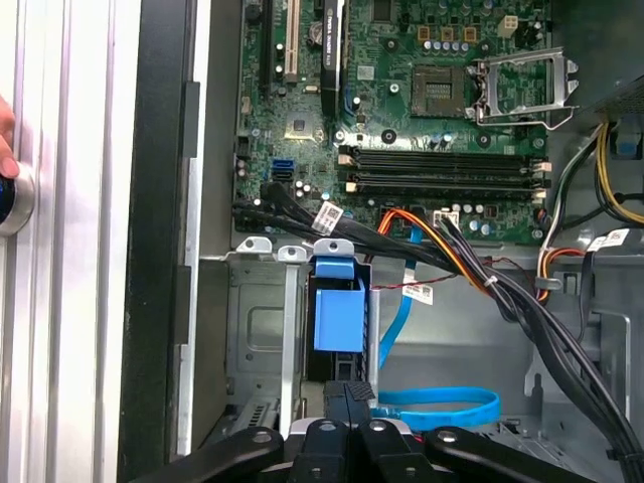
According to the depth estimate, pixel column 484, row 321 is 32.7 cm from the camera.
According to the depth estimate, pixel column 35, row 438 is 33.0 cm from the camera.
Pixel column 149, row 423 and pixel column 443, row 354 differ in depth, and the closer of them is pixel column 149, row 423.
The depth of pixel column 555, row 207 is 30.6 cm.
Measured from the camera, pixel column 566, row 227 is 31.7 cm away.
